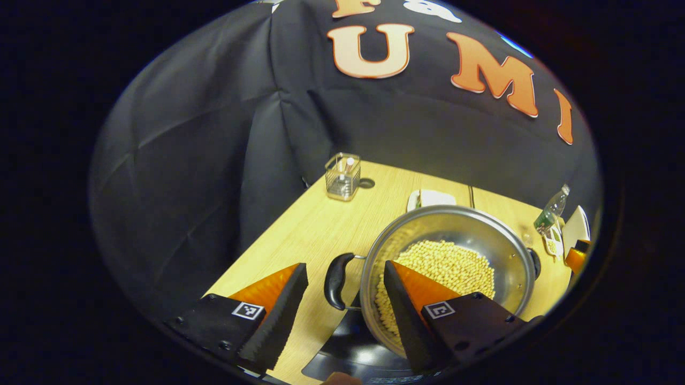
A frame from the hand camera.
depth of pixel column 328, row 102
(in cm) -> 58.1 cm
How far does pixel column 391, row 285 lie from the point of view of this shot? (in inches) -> 4.7 in
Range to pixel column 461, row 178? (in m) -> 0.554 m
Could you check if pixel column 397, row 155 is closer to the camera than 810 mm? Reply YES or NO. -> YES
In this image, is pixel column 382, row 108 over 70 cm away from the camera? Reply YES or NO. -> NO
